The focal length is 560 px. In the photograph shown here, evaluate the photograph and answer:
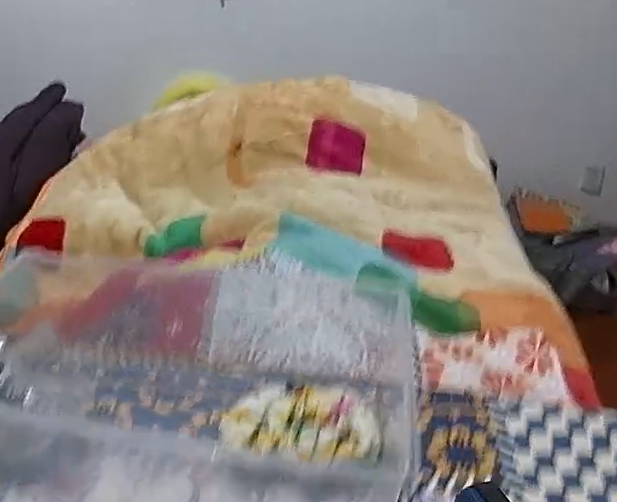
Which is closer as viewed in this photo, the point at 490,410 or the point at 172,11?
the point at 490,410

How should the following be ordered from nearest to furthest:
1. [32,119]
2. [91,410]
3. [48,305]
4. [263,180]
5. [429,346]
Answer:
[91,410], [48,305], [429,346], [263,180], [32,119]

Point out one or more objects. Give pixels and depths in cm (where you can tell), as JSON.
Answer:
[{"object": "bed", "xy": [599, 488], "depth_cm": 28.0}, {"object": "clear plastic bin", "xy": [143, 488]}]

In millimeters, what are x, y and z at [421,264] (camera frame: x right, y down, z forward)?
(132, 13, 645)

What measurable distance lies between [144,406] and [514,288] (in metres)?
0.418

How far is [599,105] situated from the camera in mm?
1617

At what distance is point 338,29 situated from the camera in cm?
155.5

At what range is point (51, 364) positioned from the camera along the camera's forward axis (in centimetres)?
36.0

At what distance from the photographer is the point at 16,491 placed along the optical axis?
23.1cm

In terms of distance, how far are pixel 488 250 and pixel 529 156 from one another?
46.03 inches

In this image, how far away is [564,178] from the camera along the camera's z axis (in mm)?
1739

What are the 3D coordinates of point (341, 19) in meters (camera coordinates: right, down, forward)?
(0.113, -0.676, 1.541)

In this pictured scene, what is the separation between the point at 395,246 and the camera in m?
0.681

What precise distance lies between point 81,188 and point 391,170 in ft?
1.582

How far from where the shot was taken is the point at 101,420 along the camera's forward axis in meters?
0.311

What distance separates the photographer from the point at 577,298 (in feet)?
4.749

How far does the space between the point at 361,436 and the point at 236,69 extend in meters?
1.498

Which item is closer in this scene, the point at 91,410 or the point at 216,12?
the point at 91,410
